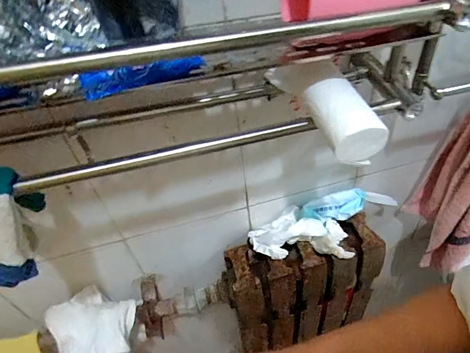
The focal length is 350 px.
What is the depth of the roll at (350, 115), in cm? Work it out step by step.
Endpoints: (314, 83), (372, 157)
Real span ≈ 8.7 cm
Apparent span = sqrt((372 - 314)^2 + (157 - 83)^2) = 94 px
Depth = focal length * real span / apparent span = 350 * 8.7 / 94 = 32.4 cm
